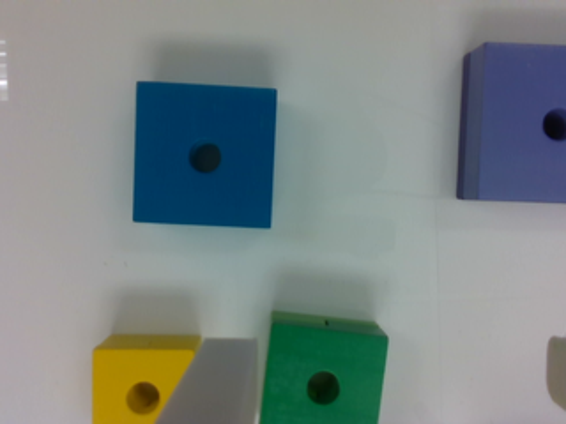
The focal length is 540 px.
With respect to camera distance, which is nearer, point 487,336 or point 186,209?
point 186,209

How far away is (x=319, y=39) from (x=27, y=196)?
176mm

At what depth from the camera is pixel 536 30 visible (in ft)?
0.967

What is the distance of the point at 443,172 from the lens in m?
0.296

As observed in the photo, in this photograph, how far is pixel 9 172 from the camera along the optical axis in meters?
0.288

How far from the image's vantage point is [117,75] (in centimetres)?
28.8

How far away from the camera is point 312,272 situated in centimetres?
29.6

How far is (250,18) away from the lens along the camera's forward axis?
0.950 ft

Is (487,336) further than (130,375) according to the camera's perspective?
Yes

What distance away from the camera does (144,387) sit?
28.5 centimetres

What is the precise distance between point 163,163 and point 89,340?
107mm

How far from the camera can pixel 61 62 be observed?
0.287 m

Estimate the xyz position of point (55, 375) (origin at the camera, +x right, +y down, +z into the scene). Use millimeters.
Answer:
(-122, 88, 293)

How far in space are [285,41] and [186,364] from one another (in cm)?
17.5

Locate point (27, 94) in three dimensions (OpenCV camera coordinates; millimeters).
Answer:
(-135, -61, 287)

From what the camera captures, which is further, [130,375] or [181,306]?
[181,306]

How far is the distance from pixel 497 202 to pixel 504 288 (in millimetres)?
48

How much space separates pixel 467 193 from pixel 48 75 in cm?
22.8

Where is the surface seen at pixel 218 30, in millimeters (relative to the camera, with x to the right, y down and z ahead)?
(-35, -96, 289)

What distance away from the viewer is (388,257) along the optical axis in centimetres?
29.7

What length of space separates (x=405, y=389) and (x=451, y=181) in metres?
0.117
